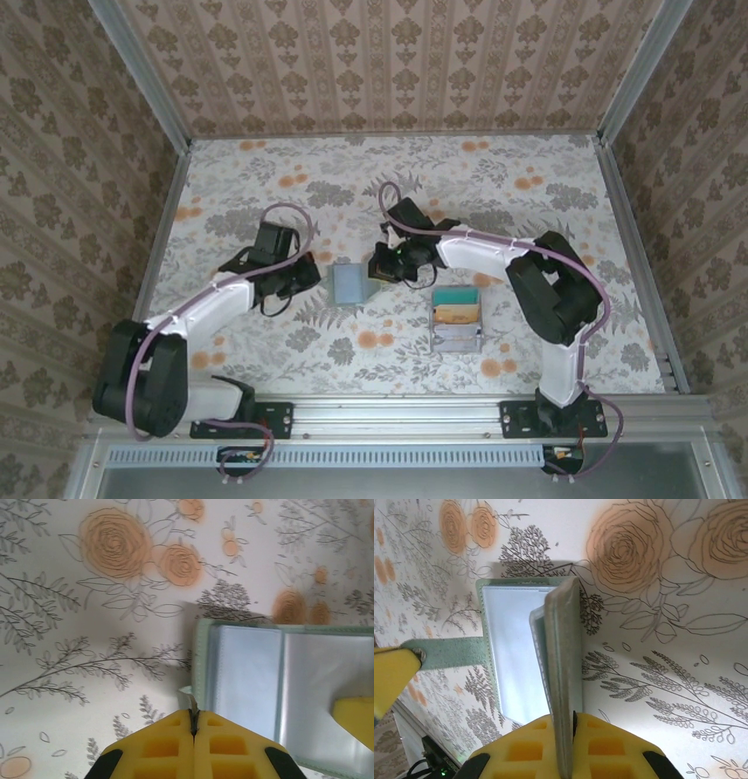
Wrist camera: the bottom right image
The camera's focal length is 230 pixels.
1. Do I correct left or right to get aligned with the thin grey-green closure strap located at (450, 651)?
Left, no doubt.
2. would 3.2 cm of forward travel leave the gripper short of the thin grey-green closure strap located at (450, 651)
yep
